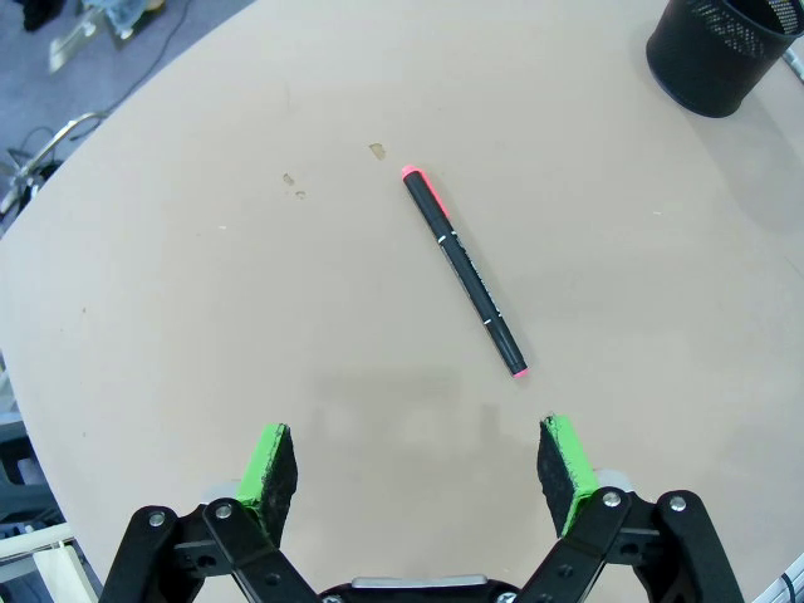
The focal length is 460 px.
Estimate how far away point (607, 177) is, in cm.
24.4
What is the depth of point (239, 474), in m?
0.26
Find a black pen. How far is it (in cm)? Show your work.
Position in the image: (465, 269)
Opposite edges: (408, 166), (524, 374)
Size in pixels = sqrt((524 - 408)^2 + (374 - 166)^2) = 238 px
Physical size ≈ 13.6 cm
Distance from the camera = focal length * physical size / size in pixels = 460 * 13.6 / 238 = 26.3 cm
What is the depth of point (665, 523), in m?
0.08
